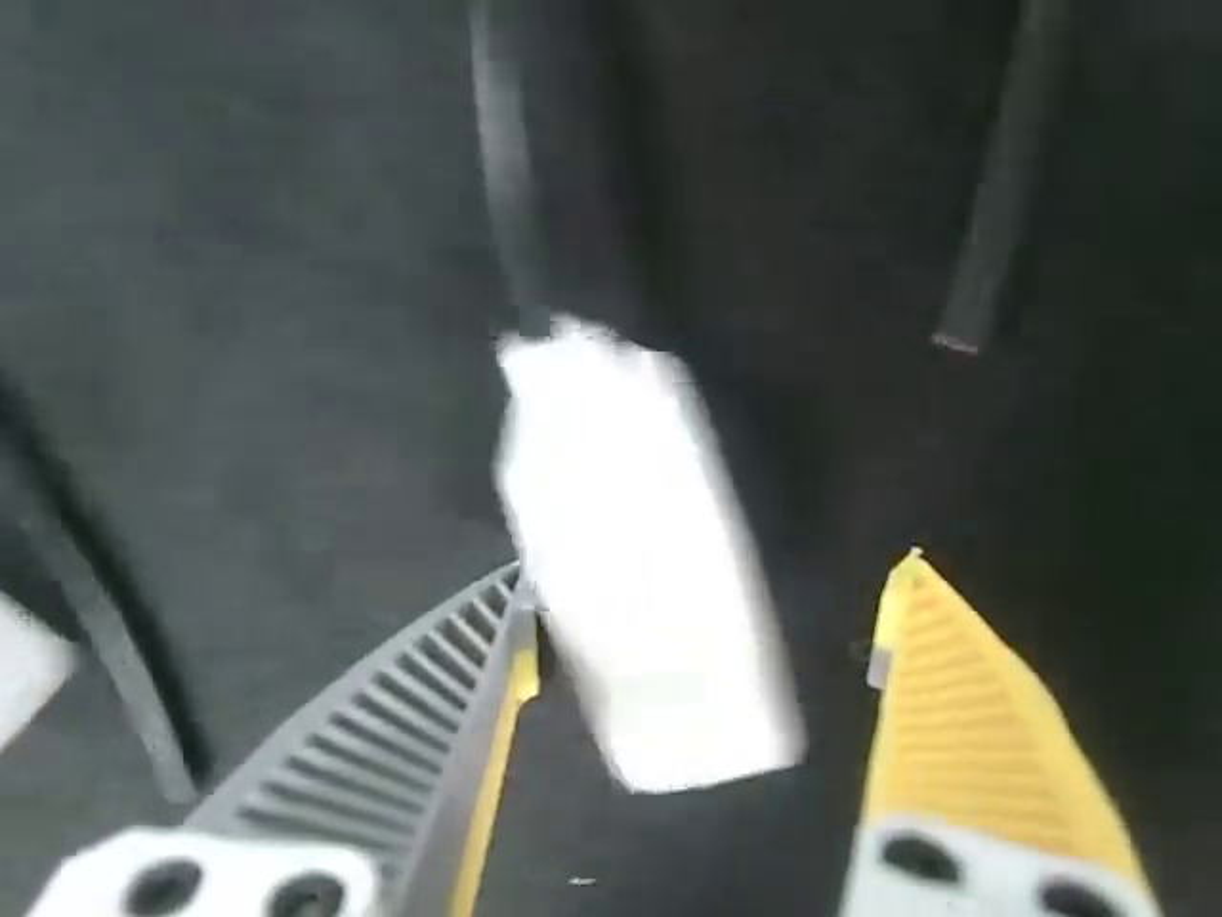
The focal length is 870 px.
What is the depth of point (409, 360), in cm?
11.6
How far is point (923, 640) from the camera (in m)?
0.105
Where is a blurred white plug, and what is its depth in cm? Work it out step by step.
Position in the image: (640, 575)
Endpoints: (551, 319), (720, 782)
Size in pixels = sqrt((720 - 551)^2 + (782 - 319)^2) = 493 px
True size ≈ 6.4 cm
Depth = focal length * true size / size in pixels = 870 * 6.4 / 493 = 11.3 cm
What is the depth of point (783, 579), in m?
0.127
